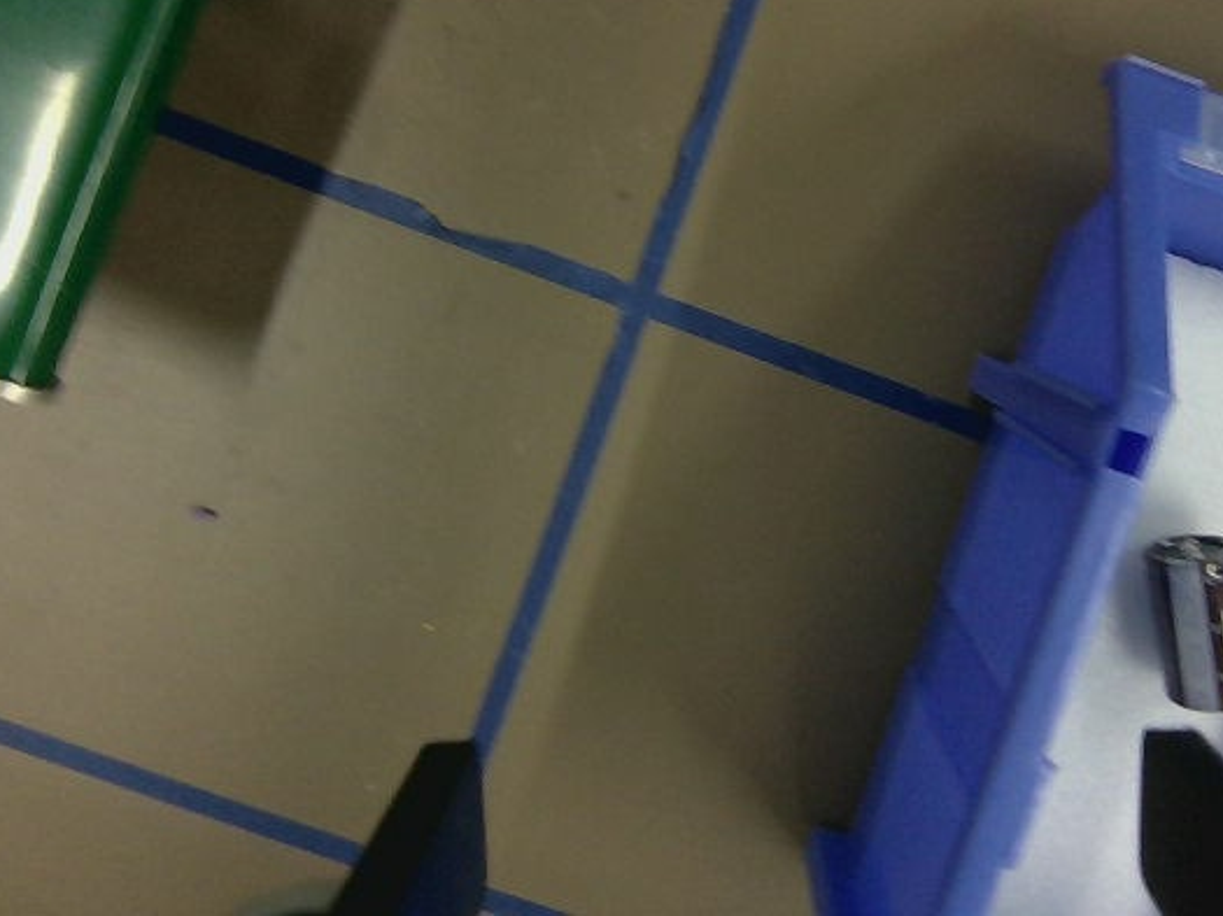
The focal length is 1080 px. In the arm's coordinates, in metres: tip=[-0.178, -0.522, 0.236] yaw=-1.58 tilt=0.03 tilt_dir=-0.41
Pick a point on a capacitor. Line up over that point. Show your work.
Capacitor: pixel (1200, 607)
Going straight down, the gripper lands at: (750, 470)
Gap right in the picture: about 0.153 m
Gap up in the picture: about -0.044 m
Picture right, in the arm's axes = (cos(yaw), sin(yaw)) = (cos(-1.58), sin(-1.58)) = (-0.009, -1.000)
Picture up, in the arm's axes = (-sin(yaw), cos(yaw)) = (1.000, -0.009)
Move = gap right * picture right + gap up * picture up = 0.153 * (-0.009, -1.000) + (-0.044) * (1.000, -0.009) = (-0.045, -0.153) m
Goal = tip + move = (-0.178, -0.522) + (-0.045, -0.153) = (-0.223, -0.675) m
Length of the move = sqrt((-0.045)^2 + (-0.153)^2) = 0.159 m
Lined up before the move (within 0.02 m)? 0.159 >= 0.02, so no
